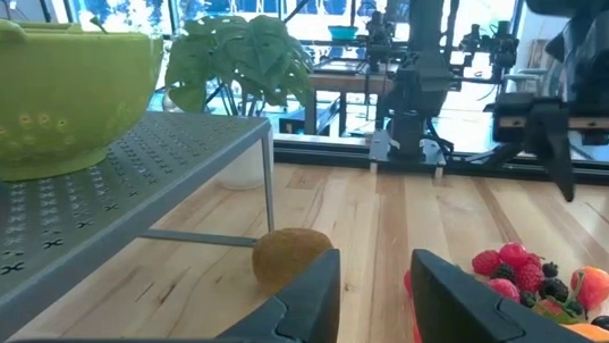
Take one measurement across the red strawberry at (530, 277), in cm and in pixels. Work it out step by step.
Real span ≈ 2.5 cm
Opposite edges: (515, 277), (543, 277)
Apparent span = 543 − 515 = 28 px
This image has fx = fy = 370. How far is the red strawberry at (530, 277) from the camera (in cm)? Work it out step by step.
Distance = focal length × real span ÷ apparent span = 370 × 2.5 ÷ 28 = 33.0 cm
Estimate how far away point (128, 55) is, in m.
0.185
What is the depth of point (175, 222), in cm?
43.5
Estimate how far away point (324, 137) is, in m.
0.713
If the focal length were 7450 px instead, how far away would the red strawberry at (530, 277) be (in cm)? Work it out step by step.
Distance = focal length × real span ÷ apparent span = 7450 × 2.5 ÷ 28 = 665.2 cm
